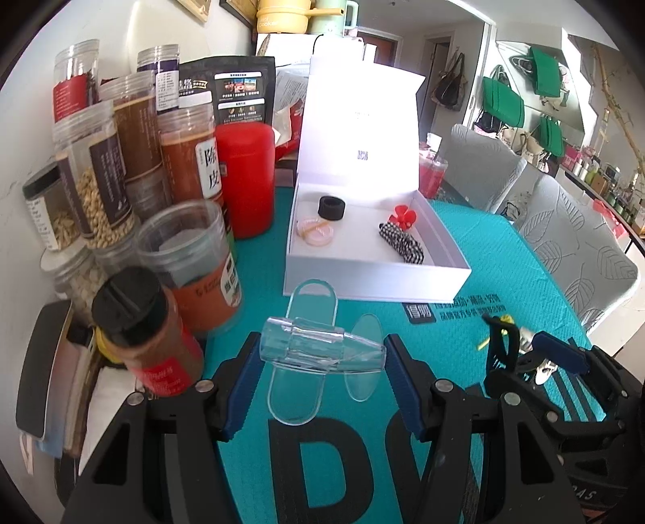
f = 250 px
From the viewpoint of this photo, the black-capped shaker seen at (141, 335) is 120 mm away.
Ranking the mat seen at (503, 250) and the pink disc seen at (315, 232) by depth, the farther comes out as the mat.
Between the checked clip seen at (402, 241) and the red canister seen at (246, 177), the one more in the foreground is the red canister.
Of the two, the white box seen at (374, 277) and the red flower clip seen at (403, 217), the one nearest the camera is the white box.
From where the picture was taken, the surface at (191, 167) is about 196 mm away.
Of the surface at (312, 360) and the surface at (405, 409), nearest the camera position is the surface at (405, 409).
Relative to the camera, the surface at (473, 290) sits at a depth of 318 mm.
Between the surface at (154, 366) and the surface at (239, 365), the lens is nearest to the surface at (239, 365).
